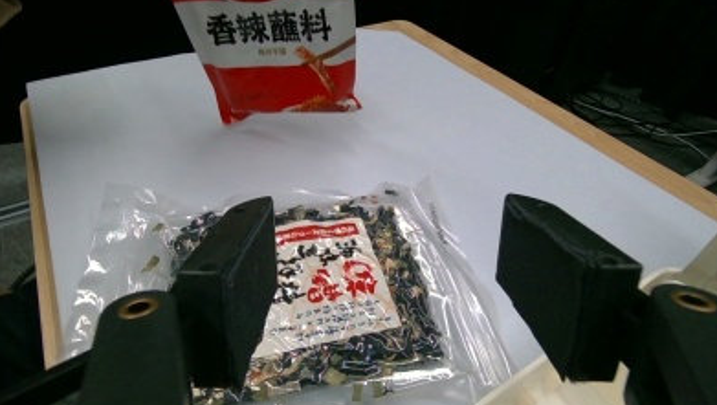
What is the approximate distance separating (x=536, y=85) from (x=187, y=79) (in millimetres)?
1486

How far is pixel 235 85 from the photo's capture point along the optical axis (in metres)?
0.36

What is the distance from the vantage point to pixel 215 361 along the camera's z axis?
0.224ft

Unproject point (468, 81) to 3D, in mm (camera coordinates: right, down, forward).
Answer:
(147, -162, 531)

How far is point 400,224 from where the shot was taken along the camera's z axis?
32.4 cm

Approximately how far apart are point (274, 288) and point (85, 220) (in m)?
0.31

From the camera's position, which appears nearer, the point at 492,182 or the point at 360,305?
the point at 360,305

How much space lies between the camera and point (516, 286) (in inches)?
3.57

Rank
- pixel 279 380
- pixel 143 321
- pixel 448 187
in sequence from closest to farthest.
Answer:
pixel 143 321
pixel 279 380
pixel 448 187

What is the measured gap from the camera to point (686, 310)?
6.1 cm

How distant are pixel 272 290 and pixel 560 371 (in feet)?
0.20

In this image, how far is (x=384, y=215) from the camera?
1.083 ft

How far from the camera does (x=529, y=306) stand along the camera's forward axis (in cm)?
8.5

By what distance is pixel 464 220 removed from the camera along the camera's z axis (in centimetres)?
34.8

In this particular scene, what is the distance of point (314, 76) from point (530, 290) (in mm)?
311

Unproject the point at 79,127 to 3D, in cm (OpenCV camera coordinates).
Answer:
(-29.3, -7.9, 41.2)

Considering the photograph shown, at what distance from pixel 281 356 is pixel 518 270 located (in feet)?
0.61

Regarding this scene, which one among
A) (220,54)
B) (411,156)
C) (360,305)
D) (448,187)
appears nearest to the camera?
(360,305)

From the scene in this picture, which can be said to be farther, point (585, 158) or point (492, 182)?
point (585, 158)

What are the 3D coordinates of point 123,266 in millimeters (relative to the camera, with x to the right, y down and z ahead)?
(-162, 44, 274)

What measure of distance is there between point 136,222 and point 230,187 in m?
0.08

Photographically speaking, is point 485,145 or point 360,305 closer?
point 360,305

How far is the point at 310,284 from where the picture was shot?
274 mm
